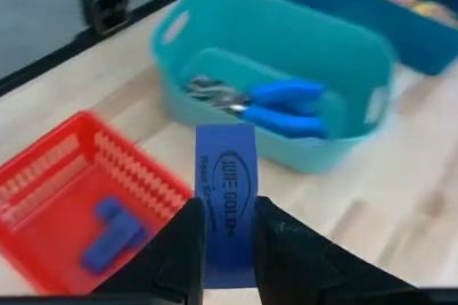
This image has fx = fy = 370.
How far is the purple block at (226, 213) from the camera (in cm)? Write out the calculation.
Real size ~ 4.8 cm
Edges: (226, 124), (226, 288)
Size in the image = 288 - 124 = 164 px
Depth = focal length * real size / size in the image = 370 * 4.8 / 164 = 10.8 cm
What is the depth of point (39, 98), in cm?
37.2
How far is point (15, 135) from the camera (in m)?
0.343
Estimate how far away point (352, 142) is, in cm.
28.1
